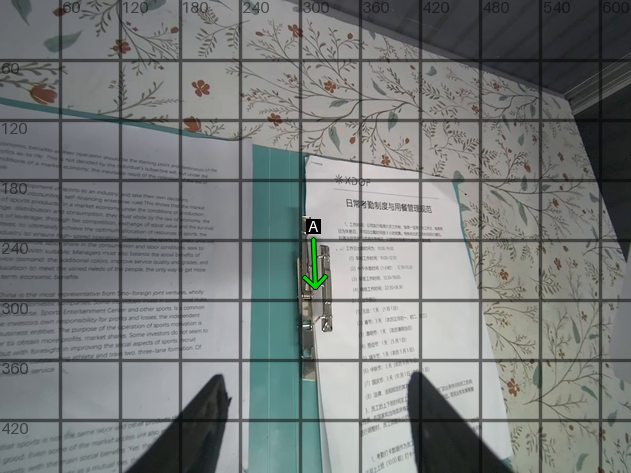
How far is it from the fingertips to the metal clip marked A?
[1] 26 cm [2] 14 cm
2
